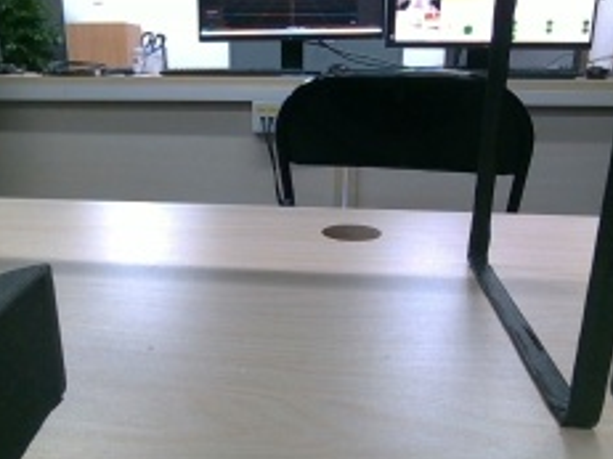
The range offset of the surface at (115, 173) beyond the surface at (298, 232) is forty-five inches.
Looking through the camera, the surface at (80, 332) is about thirteen inches away.
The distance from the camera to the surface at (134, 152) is sixty-five inches.
